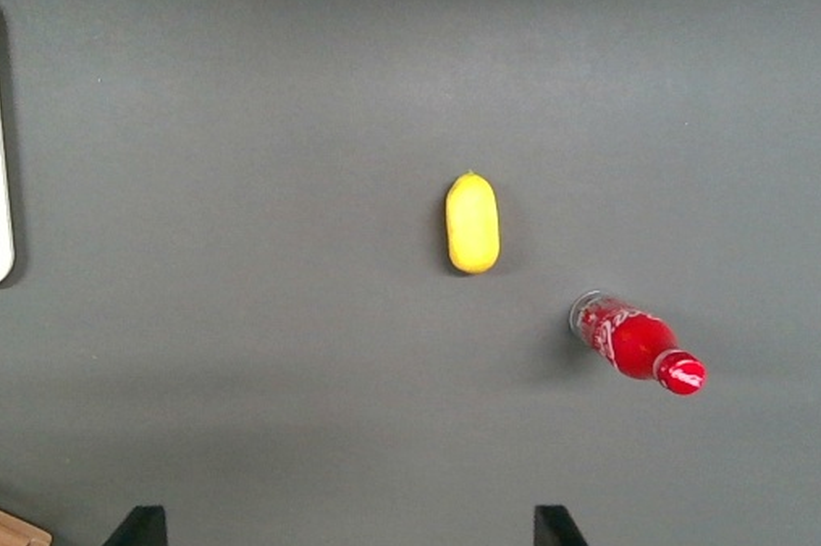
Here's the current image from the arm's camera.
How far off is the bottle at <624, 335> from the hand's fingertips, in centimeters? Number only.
36.3
